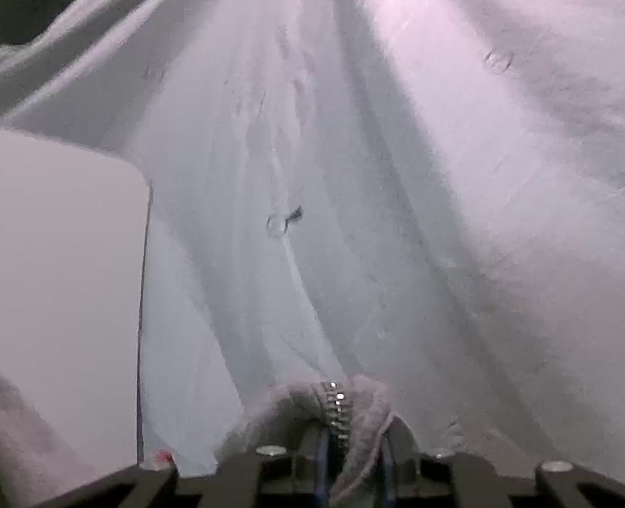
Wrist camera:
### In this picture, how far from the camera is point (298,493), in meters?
0.089

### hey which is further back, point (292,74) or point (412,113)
point (292,74)

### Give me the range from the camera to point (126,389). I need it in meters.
0.654

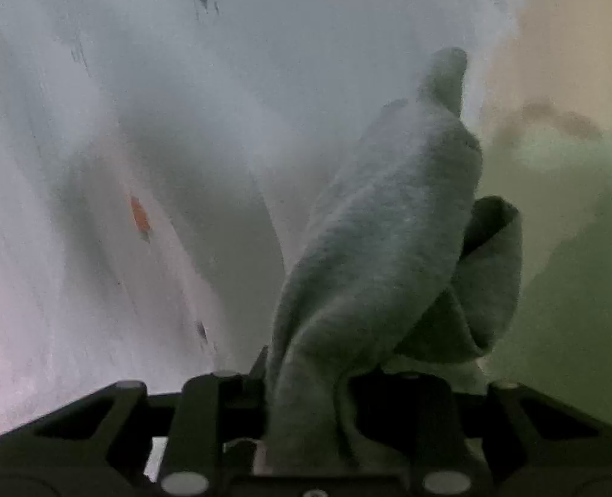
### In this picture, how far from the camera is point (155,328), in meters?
0.665

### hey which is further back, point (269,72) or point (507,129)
point (269,72)

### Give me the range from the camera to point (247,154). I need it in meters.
0.581

